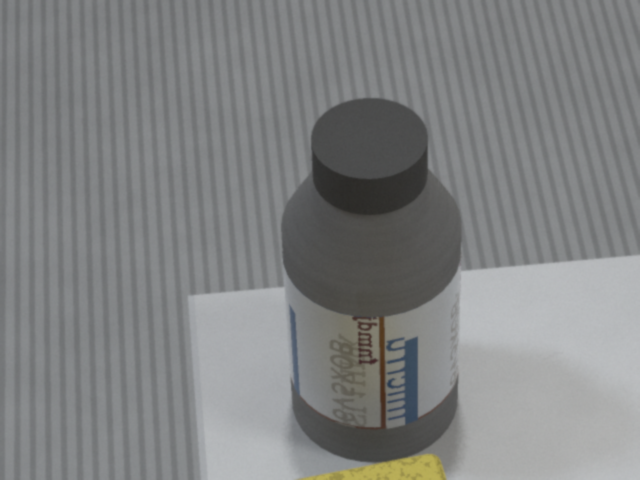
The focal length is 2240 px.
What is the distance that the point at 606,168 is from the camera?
1742mm

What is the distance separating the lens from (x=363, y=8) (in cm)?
188.3

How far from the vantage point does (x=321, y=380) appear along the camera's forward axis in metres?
0.611

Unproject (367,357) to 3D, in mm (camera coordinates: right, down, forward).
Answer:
(13, 31, 597)

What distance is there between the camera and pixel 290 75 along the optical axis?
5.997 feet

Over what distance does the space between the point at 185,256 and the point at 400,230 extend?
1123mm

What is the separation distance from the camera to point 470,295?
672mm

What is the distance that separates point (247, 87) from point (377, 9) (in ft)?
0.467

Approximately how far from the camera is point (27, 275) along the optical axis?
1.682 meters

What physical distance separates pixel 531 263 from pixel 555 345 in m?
1.021

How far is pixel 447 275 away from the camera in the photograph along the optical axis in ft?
1.932

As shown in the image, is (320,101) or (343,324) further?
(320,101)

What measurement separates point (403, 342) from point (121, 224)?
113.6 centimetres

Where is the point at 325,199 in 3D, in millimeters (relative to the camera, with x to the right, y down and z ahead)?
(1, -10, 574)

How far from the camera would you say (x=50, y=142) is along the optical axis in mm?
1782

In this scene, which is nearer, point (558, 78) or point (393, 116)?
point (393, 116)

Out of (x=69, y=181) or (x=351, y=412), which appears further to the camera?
(x=69, y=181)
